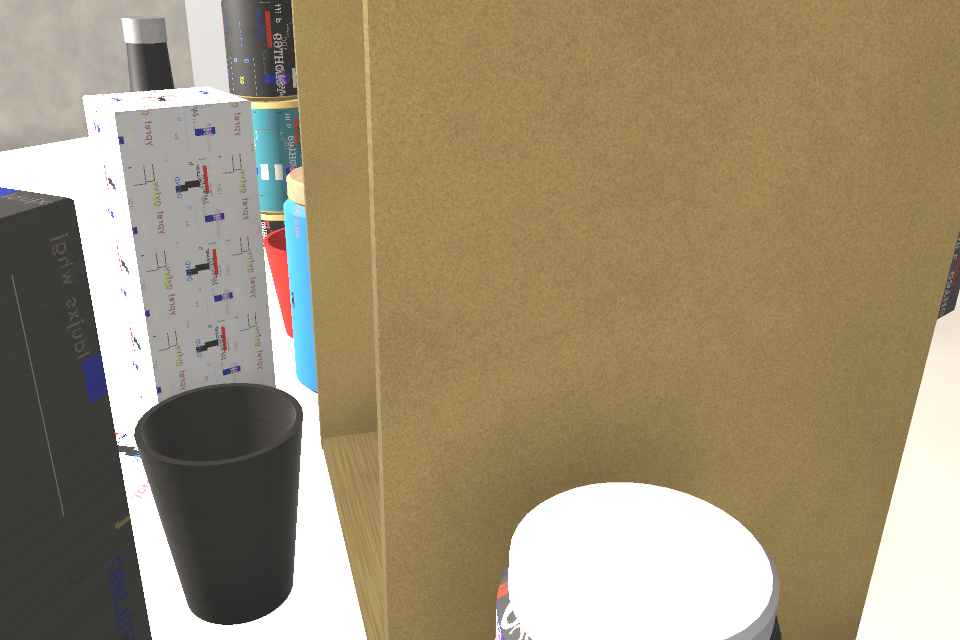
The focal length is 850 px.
From the lens, the box @ (x=183, y=237) is about 50 centimeters away.
From the box @ (x=183, y=237) to point (x=66, y=9) it is 97 centimeters.
The picture puts the cup @ (x=228, y=499) at a depth of 35 centimeters.
The distance of point (x=668, y=187) from point (x=163, y=137) is about 33 centimeters.
Of point (x=163, y=137) and point (x=932, y=396), the one nearer the lens is point (x=163, y=137).
In this photo, of point (x=573, y=333) and point (x=219, y=75), the more distant one is point (x=219, y=75).
